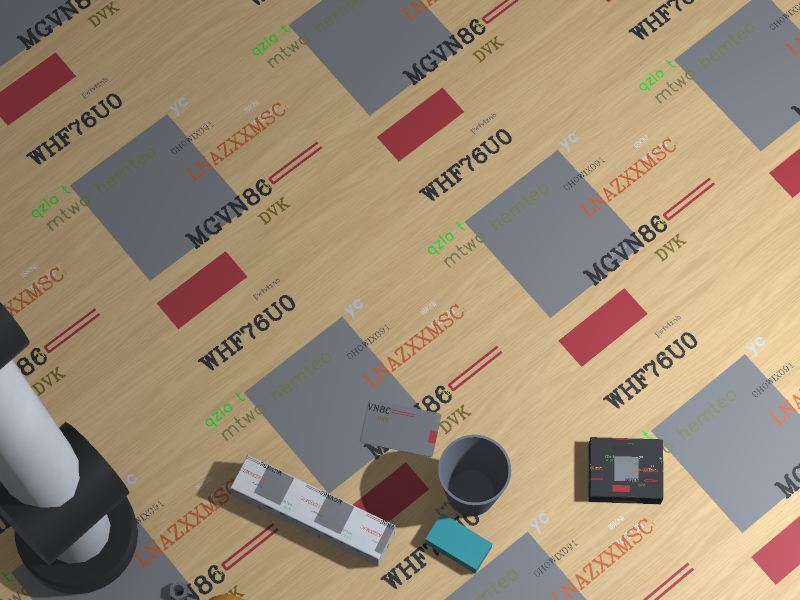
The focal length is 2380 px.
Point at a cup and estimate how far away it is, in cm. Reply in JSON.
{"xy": [474, 473], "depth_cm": 276.3}
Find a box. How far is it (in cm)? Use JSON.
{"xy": [312, 510], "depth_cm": 271.1}
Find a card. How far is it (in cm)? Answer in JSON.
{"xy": [401, 428], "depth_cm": 278.4}
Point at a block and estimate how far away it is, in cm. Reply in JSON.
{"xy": [458, 543], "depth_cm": 271.7}
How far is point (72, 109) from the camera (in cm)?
291.4
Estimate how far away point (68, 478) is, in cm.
249.2
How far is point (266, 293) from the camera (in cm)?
283.8
